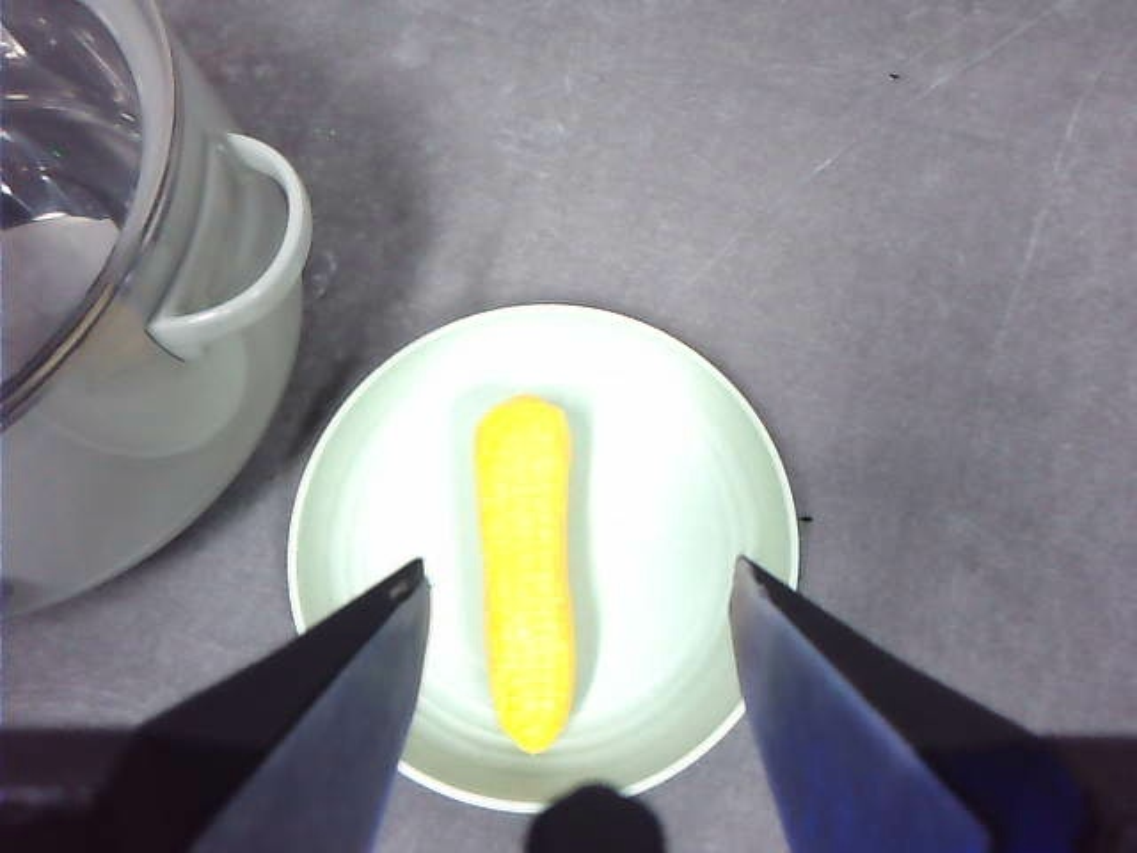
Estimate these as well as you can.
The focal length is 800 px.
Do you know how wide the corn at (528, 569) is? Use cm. 3.2 centimeters
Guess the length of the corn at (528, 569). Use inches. 5.3 inches
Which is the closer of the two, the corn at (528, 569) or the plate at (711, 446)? The corn
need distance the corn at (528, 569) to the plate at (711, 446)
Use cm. 9.9 centimeters
